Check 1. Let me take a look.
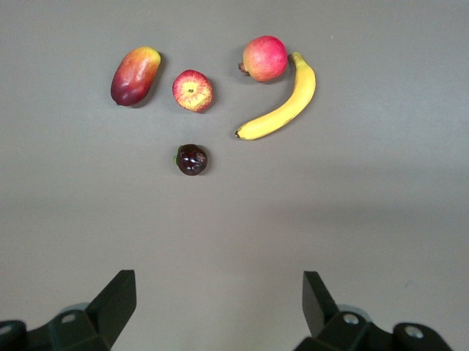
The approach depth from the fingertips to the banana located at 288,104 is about 14.8 in.
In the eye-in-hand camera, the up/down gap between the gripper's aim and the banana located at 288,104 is 6.6 in up.
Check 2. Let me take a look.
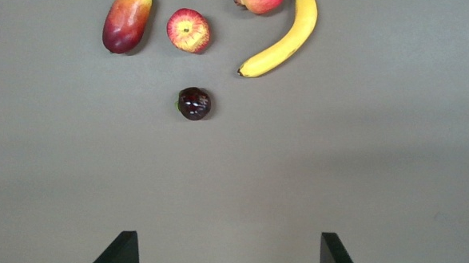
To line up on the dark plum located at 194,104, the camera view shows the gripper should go up.
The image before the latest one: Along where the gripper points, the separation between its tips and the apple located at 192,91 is 13.9 in.
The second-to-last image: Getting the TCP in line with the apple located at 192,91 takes 2.7 in to the left and 7.3 in up.
